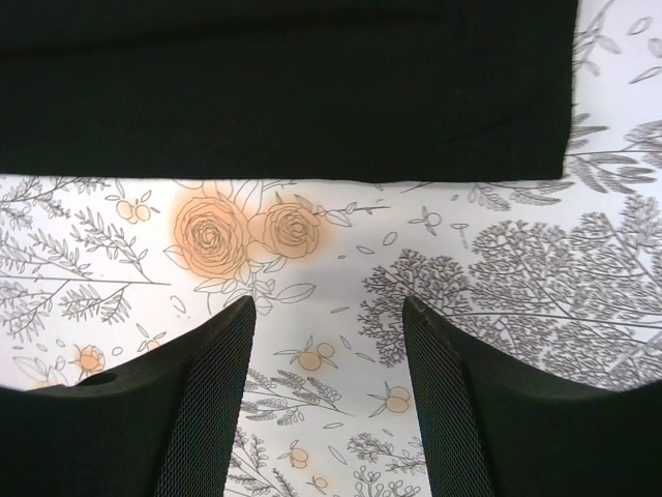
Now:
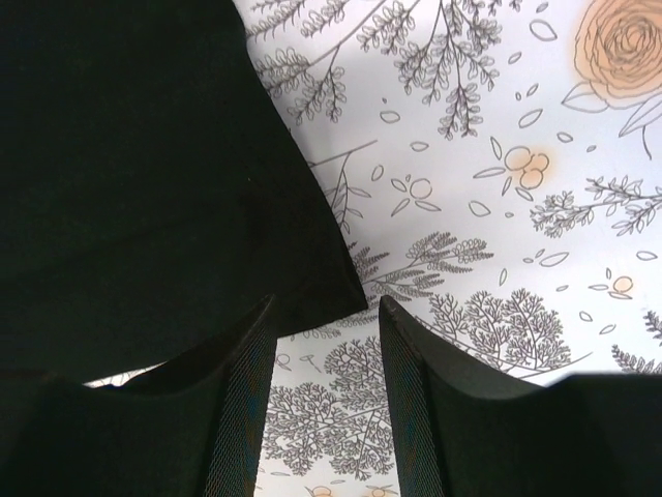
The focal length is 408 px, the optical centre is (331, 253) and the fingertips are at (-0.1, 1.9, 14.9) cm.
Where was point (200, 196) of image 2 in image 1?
out of view
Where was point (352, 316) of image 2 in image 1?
[531, 191]
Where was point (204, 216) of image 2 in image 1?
[431, 20]
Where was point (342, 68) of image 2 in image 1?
out of view
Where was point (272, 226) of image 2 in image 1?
[498, 53]
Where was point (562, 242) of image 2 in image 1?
out of view
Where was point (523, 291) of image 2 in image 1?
out of view
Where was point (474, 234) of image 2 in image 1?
out of view
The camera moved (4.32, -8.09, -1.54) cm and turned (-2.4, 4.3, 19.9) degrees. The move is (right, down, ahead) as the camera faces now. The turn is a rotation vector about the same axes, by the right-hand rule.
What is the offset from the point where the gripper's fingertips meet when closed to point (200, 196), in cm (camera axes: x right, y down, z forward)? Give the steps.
Match in image 1: out of view, so can't triangulate
Estimated depth ≈ 15.8 cm
Right of the camera = (x - centre x) × depth / focal length = (200 - 331) × 15.8 / 408 = -5.1 cm
Down from the camera = (y - centre y) × depth / focal length = (196 - 253) × 15.8 / 408 = -2.2 cm
Offset = (right, down, depth) - fingertips = (-5.1, -2.2, 15.8) - (-0.1, 1.9, 14.9) = (-5.0, -4.1, 0.9) cm
Between the fingers? no
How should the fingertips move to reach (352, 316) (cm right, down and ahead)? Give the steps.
Match in image 1: (531, 191)
Lens distortion: small
With the camera's turn undone = (531, 191) rotated by (2.4, -4.3, -19.9) degrees = (462, 118)
Shift in y = 118 - 316 = -198 px
Pixels from centre = 118 - 253 = -135 px
Depth = (focal length × move down - pixels from centre × move ahead) / shift = (408 × (-8.09) - (-135) × (-1.54)) / (-198) = (-3300.72 - 207.9) / (-198) = -3508.62 / (-198) = 17.7 cm
Right of the camera = (x - centre x) × depth / focal length = (352 - 331) × 17.7 / 408 = 0.9 cm
Down from the camera = (y - centre y) × depth / focal length = (316 - 253) × 17.7 / 408 = 2.7 cm
Offset = (right, down, depth) - fingertips = (0.9, 2.7, 17.7) - (-0.1, 1.9, 14.9) = (1.0, 0.8, 2.8) cm
Between the fingers? no
